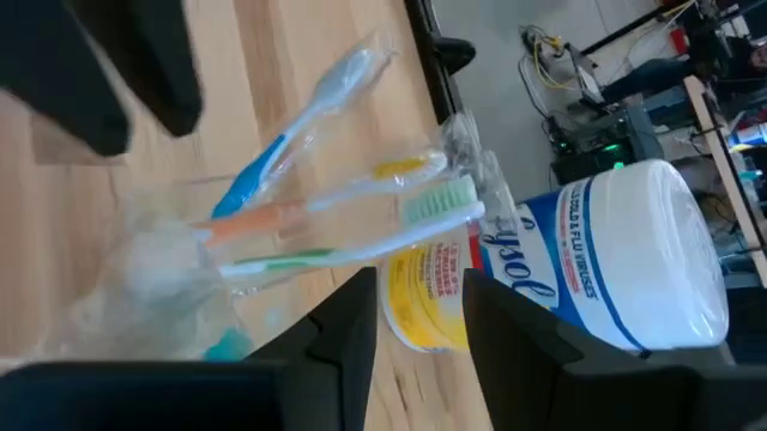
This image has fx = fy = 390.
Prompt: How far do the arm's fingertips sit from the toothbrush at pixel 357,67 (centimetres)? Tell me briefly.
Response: Estimated at 11.3 cm.

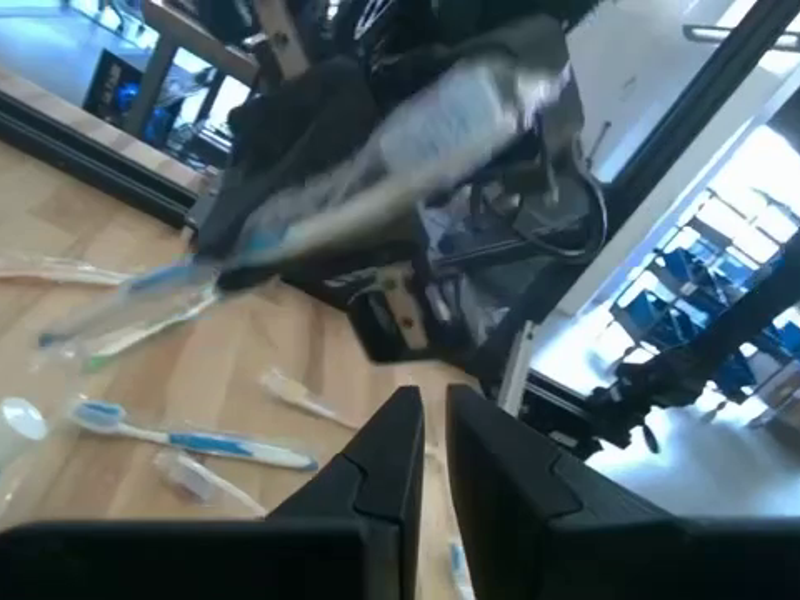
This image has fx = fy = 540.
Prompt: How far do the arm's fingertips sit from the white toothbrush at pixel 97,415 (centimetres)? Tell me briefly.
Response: Estimated at 30.1 cm.

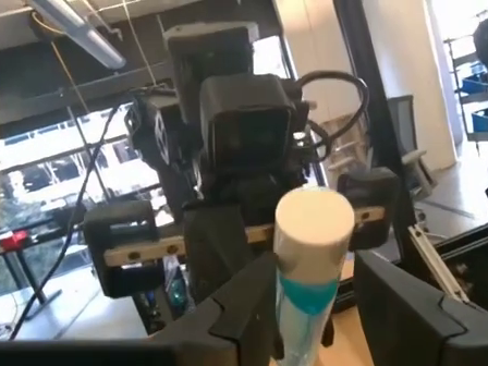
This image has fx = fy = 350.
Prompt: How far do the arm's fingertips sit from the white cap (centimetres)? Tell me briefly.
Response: Estimated at 1.8 cm.

